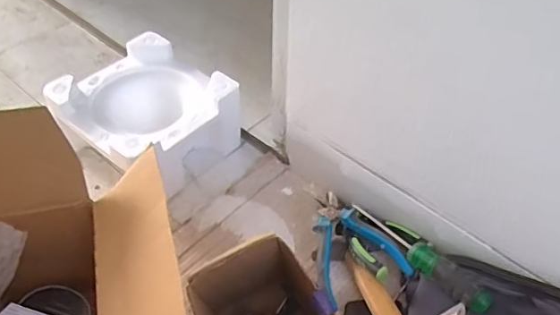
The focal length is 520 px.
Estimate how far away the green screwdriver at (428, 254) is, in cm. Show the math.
Edges: (353, 204), (490, 307)
Real span across the view ≈ 20.5 cm
Span in pixels = √((490 - 353)² + (307 - 204)²) = 171 px
Distance = focal length · real span / span in pixels = 520 · 20.5 / 171 = 62.3 cm
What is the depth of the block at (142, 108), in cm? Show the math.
Edges: (42, 95), (239, 95)
Real span across the view ≈ 28.7 cm
Span in pixels = 239 - 42 = 197 px
Distance = focal length · real span / span in pixels = 520 · 28.7 / 197 = 75.8 cm
